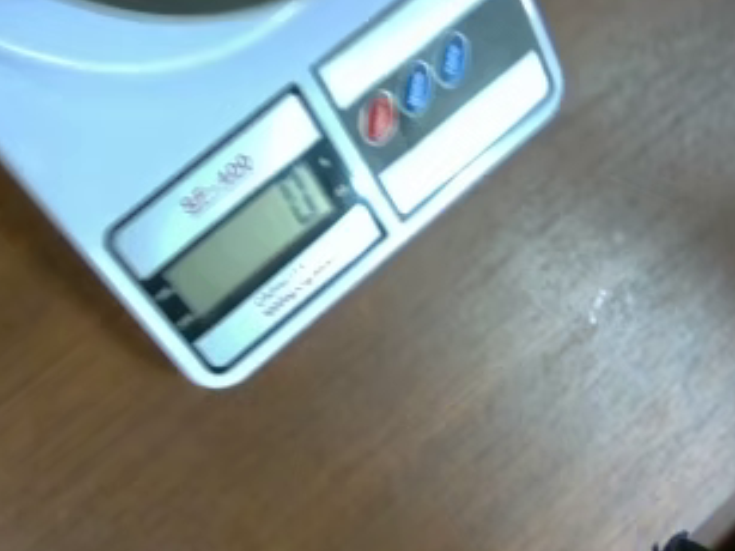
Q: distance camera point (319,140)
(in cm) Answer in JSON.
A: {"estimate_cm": 22.2}
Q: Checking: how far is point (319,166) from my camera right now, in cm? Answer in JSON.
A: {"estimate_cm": 22.4}
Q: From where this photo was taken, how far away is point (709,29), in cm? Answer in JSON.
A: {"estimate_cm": 30.1}
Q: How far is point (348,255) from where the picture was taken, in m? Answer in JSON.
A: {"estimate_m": 0.237}
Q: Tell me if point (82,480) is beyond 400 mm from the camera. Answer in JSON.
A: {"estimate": false}
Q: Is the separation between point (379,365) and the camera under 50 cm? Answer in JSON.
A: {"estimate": true}
